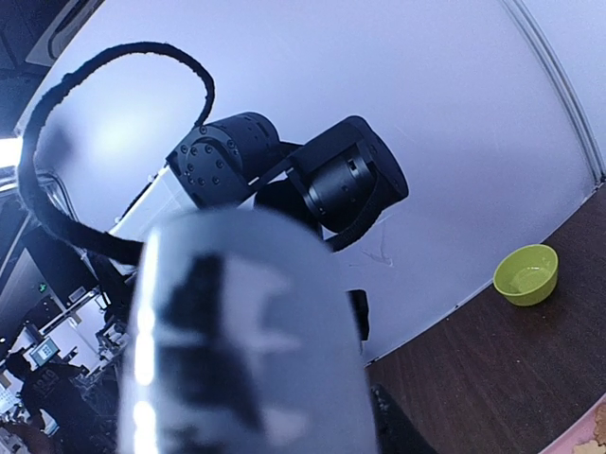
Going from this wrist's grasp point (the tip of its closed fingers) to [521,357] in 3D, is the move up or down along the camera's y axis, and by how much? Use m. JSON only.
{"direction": "down", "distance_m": 0.130}

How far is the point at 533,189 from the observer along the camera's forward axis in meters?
0.530

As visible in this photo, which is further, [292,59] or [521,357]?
[292,59]

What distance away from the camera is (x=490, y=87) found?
491mm

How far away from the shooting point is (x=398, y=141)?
1.735ft

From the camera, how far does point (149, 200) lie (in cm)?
26.8

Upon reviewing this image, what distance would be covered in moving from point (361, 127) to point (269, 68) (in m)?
0.376

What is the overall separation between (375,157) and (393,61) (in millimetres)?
394

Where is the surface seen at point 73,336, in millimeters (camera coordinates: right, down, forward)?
(-2882, 1373, 3058)

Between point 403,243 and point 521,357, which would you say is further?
point 403,243

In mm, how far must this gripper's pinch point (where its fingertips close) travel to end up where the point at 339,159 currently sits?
151

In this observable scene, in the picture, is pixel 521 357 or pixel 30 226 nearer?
pixel 521 357

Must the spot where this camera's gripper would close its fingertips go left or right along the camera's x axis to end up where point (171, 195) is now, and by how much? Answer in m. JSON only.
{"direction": "left", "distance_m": 0.114}

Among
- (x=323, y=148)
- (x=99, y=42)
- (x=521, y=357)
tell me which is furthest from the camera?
(x=99, y=42)

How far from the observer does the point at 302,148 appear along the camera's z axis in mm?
214

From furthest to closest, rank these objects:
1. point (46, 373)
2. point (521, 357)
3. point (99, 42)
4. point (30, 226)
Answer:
point (46, 373) > point (30, 226) > point (99, 42) > point (521, 357)

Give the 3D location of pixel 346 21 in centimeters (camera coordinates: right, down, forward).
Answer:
(6.6, -35.2, 47.7)

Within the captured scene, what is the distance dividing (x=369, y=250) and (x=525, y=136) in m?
0.382

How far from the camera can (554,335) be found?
0.336 meters

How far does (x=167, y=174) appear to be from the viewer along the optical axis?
0.242 m

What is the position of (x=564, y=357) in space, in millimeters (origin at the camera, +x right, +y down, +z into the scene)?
(331, 170, 297)

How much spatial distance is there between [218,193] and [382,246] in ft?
1.359

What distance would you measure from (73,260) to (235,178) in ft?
2.387

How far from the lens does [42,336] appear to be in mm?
2575

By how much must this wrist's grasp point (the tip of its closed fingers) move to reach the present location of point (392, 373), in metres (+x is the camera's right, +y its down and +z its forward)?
(0.148, 0.209, 0.423)

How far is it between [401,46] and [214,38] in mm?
331

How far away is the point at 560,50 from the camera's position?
0.416 meters
